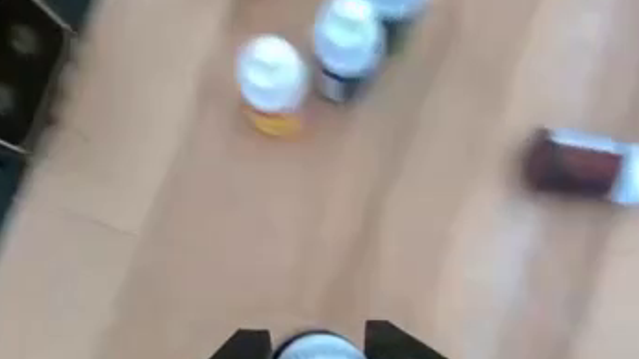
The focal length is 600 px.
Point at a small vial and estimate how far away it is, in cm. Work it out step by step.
Location: (586, 165)
Edges: (612, 201), (623, 143)
Size in the image = √((623 − 612)² + (201 − 143)²) = 59 px
True size ≈ 1.7 cm
Distance from the camera = focal length × true size ÷ size in the image = 600 × 1.7 ÷ 59 = 17.3 cm
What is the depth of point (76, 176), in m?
0.199
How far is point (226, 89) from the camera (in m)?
0.196
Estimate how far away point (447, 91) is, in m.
0.190
